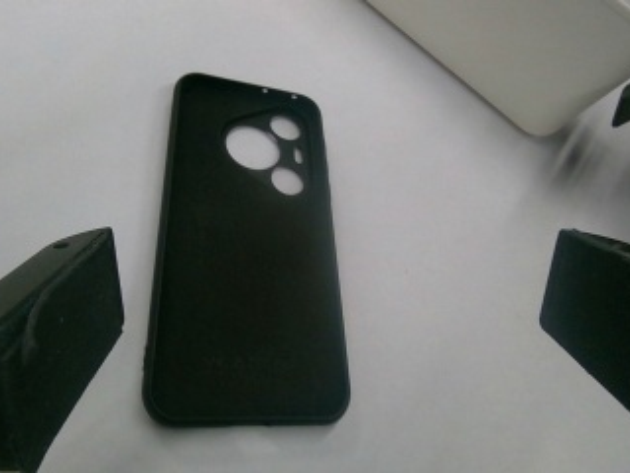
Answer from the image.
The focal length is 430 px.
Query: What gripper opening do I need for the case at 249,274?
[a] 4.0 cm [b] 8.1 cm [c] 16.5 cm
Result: [b]
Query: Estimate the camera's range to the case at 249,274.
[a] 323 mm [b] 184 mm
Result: [b]
